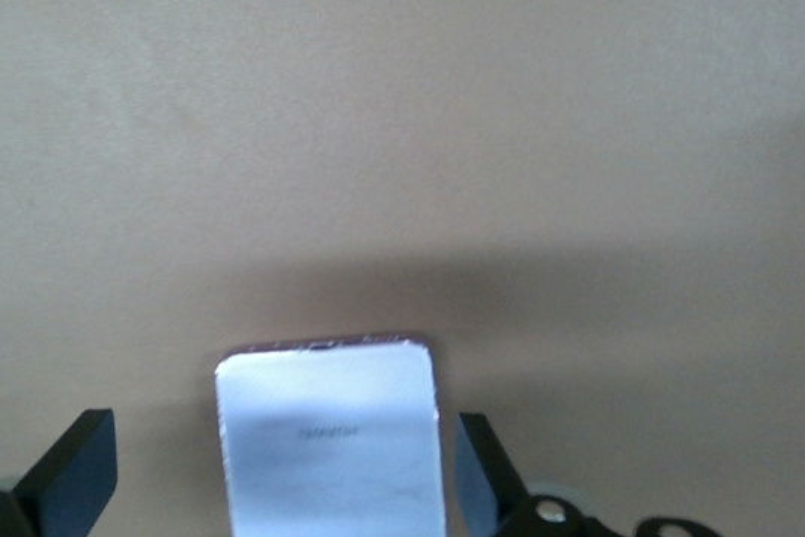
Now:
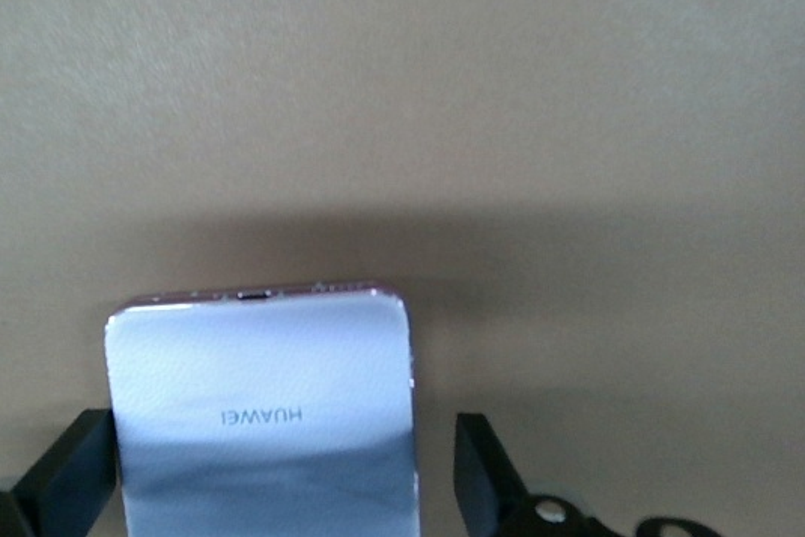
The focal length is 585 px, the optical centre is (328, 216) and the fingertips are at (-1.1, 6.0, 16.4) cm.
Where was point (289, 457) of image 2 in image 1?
[347, 463]
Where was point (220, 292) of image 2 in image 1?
[297, 342]
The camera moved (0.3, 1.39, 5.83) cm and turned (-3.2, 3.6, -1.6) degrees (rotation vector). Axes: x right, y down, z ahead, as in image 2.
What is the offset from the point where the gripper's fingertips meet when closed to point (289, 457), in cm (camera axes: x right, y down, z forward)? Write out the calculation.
In image 1: (347, 463)
Lens distortion: small
With the camera's turn undone = (347, 463) rotated by (3.2, -3.6, 1.6) degrees = (304, 425)
Disparity in y = 425 - 457 = -32 px
Pixels from centre = 425 - 216 = 209 px
Depth = (focal length * move down - pixels from centre * move ahead) / disparity = (585 * 1.39 - 209 * 5.83) / (-32) = (813.15 - 1218.47) / (-32) = -405.32 / (-32) = 12.7 cm
Right of the camera = (x - centre x) * depth / focal length = (289 - 328) * 12.7 / 585 = -0.8 cm
Down from the camera = (y - centre y) * depth / focal length = (457 - 216) * 12.7 / 585 = 5.2 cm
From the fingertips = (right, down, depth) - fingertips = (-0.8, 5.2, 12.7) - (-1.1, 6.0, 16.4) = (0.3, -0.8, -3.7) cm
Is that point where the fingertips would close? maybe
